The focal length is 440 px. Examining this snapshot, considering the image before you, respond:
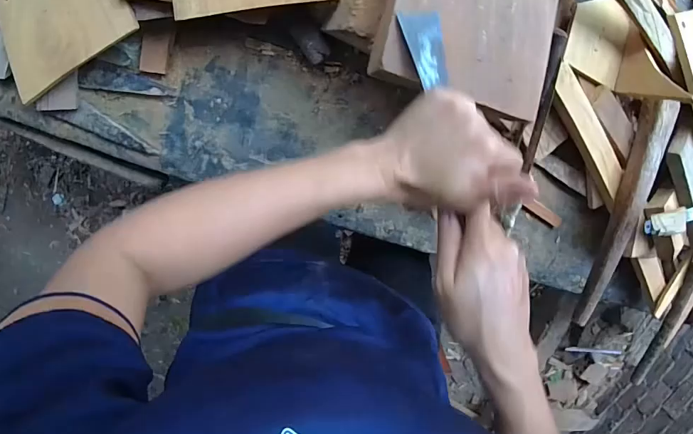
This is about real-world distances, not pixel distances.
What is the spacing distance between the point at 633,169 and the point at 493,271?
18.27 inches

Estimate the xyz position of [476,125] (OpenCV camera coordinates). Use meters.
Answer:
(0.095, -0.066, 0.307)

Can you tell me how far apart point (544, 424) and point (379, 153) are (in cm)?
25.7

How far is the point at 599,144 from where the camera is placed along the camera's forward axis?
1.932 ft

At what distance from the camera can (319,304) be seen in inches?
14.99

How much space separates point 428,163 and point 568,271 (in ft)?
1.895

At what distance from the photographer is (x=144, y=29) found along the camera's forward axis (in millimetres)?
481

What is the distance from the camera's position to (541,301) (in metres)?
1.471

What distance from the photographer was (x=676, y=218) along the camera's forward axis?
1.839 feet

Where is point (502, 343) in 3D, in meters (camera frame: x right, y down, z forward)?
(0.114, 0.094, 0.300)

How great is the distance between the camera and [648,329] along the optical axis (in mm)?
1728

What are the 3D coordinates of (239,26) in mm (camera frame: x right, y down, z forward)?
(-144, -249, 527)

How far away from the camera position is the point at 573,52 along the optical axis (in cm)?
54.9

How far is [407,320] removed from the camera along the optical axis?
395 millimetres

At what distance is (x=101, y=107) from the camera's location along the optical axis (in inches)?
20.65

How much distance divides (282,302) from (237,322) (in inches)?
1.73

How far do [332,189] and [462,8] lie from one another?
20.5cm
